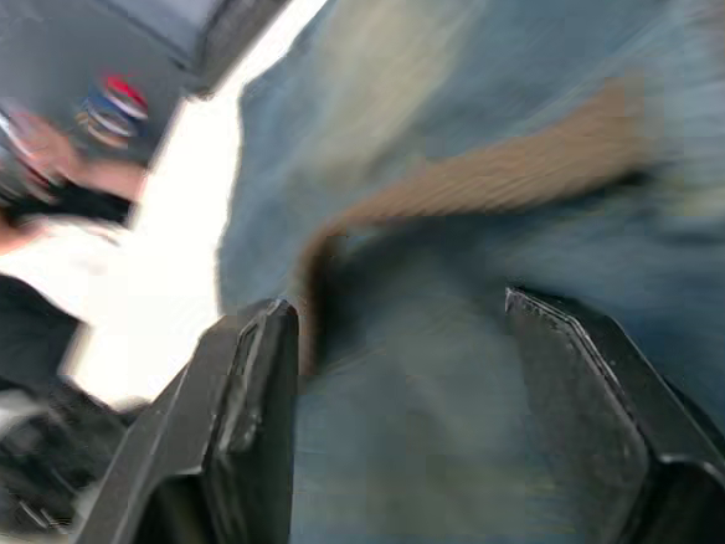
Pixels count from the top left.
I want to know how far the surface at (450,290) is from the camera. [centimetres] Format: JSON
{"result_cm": 11.4}
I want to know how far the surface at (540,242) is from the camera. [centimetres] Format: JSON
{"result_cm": 9.6}
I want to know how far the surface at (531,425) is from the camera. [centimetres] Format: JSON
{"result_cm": 9.3}
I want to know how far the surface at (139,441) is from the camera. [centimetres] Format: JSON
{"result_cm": 6.1}
